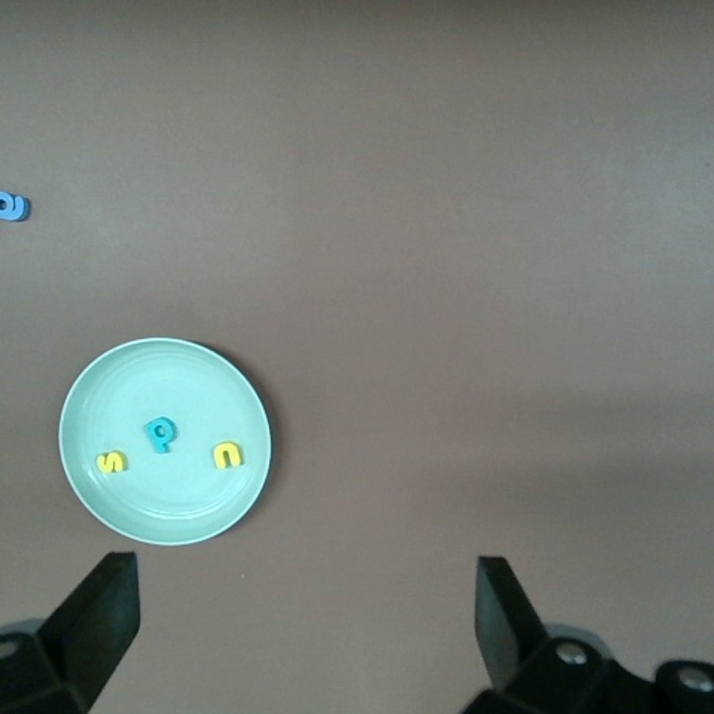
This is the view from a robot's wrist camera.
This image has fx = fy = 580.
Find the true width of the round pale mint-green plate @ (173, 497). Answer in mm. A rough figure will do. Don't use digits.
Answer:
One hundred ninety-six millimetres.
